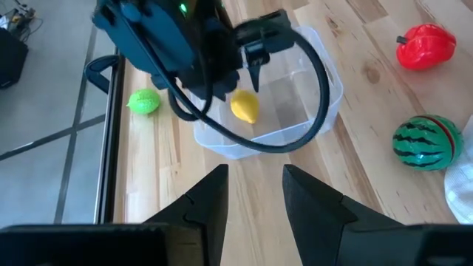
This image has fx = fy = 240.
To pass between the striped melon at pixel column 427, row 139 and the green fruit at pixel column 145, row 100 without going around either, which side of the striped melon should the fingers skim past, left or right? left
After turning this image 90 degrees to the left, is the striped melon in the bottom or top half? top
Which way do you tap the green fruit at pixel column 145, row 100, left or right in this view, to open the gap between it and the yellow lemon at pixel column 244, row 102? left
If I tell someone to run a cable straight from the camera to one object, which needs less cable, the green fruit at pixel column 145, row 100 or the striped melon? the striped melon
